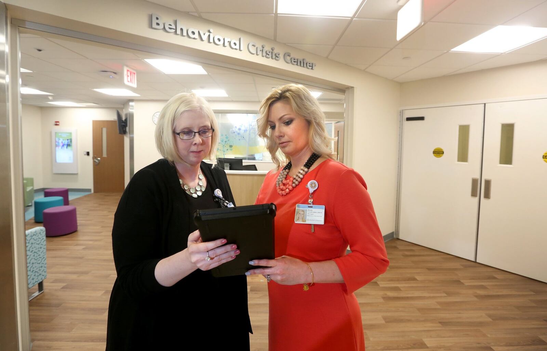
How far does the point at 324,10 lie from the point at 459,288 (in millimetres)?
3573

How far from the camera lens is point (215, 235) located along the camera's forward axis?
0.79 m

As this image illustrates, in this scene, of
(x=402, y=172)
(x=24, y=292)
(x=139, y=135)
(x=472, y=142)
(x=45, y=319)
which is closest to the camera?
(x=24, y=292)

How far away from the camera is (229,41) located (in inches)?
120

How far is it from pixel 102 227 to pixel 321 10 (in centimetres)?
557

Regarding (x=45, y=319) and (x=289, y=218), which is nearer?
(x=289, y=218)

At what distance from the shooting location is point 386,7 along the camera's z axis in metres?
2.51

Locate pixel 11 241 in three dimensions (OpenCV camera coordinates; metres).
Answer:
(-1.88, 0.47, 2.02)

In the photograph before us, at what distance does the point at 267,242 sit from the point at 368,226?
40 cm

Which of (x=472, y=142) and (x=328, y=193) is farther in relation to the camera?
(x=472, y=142)

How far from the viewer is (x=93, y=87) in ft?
21.0

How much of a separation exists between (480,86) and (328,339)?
4.78m

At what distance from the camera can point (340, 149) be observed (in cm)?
519

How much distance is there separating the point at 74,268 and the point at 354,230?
4.19 metres

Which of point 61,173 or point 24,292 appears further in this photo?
point 61,173

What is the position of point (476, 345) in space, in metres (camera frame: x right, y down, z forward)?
(1.76, 1.47, 2.44)

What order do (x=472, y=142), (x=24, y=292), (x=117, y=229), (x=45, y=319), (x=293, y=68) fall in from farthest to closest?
(x=472, y=142) > (x=293, y=68) > (x=45, y=319) > (x=24, y=292) > (x=117, y=229)

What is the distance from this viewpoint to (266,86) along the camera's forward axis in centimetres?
621

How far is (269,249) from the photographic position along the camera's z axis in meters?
0.89

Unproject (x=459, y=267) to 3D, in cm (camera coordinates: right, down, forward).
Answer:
(276, 136, 418)

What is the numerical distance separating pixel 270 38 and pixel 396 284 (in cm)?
339

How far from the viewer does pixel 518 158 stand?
12.9 ft

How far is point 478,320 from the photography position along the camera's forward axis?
2.82 m
